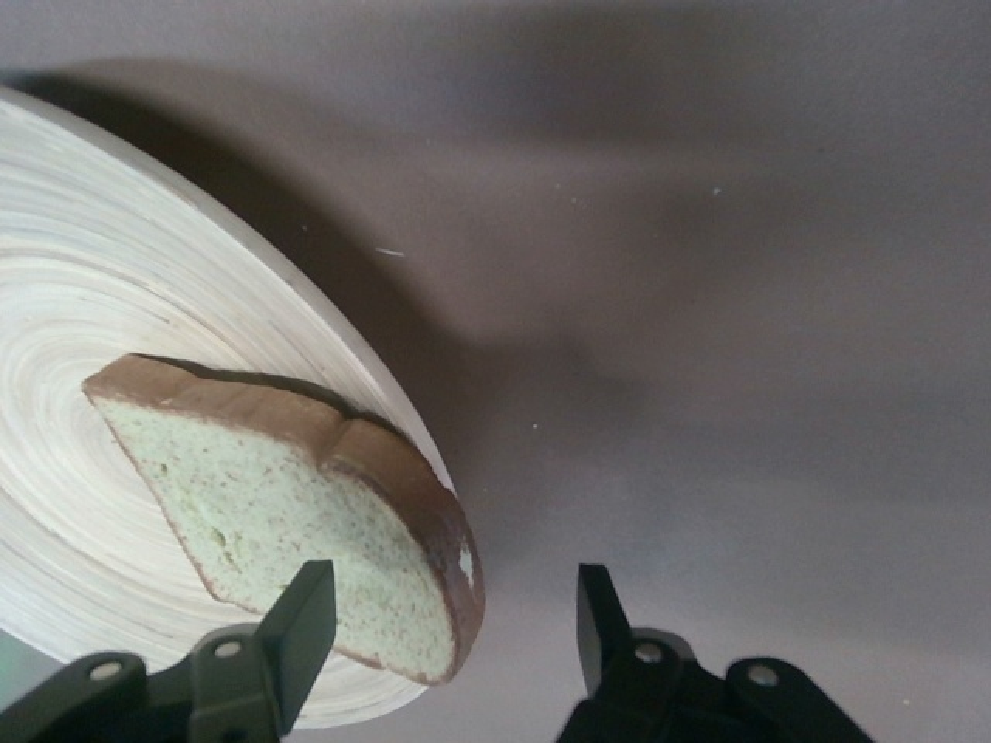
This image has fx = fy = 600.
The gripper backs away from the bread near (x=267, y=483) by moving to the right.
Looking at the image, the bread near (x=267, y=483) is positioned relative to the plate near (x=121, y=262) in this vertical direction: down.
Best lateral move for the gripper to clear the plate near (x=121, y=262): right.
